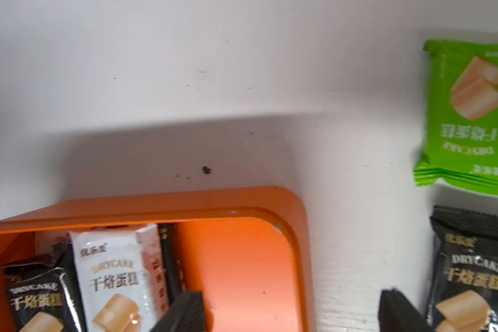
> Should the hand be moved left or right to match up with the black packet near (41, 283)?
left
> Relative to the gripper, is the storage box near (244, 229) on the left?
yes
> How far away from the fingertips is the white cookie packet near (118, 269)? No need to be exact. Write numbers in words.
five inches
